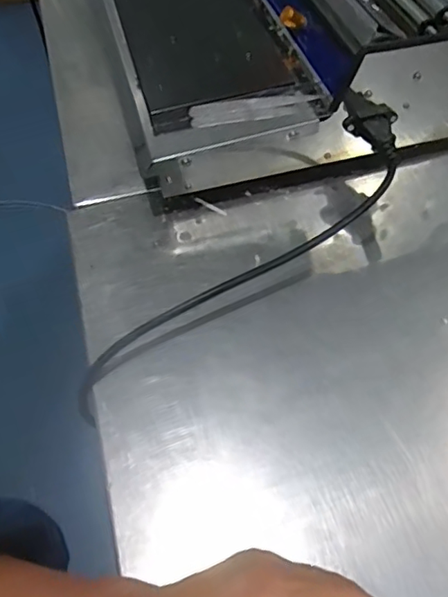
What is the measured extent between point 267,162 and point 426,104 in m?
0.150

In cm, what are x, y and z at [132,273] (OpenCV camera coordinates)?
(-7.2, -2.1, 43.0)

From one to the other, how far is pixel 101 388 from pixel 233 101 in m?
0.249

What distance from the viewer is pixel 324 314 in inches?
15.71

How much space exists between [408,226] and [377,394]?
15.4cm

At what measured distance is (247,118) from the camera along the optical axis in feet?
1.460

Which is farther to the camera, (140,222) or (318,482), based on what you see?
(140,222)

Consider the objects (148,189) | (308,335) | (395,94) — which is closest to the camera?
(308,335)

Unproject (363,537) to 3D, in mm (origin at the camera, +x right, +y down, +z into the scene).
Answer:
(85, 143, 332)

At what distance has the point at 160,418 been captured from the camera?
363mm

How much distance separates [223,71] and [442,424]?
0.363 meters

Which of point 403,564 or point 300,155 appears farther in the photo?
point 300,155

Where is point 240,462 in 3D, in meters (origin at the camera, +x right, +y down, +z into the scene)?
(0.012, 0.104, 0.355)

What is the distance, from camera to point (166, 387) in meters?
0.374

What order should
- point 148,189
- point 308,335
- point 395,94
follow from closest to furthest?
point 308,335, point 395,94, point 148,189

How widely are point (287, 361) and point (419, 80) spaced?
25.6 cm

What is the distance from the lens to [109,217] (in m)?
0.465

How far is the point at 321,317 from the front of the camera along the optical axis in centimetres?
39.8

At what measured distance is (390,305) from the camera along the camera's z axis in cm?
40.3

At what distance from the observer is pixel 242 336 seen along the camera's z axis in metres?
0.391

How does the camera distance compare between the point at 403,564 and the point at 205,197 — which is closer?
the point at 403,564

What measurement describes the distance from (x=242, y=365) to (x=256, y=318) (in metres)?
0.039

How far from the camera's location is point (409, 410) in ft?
1.182
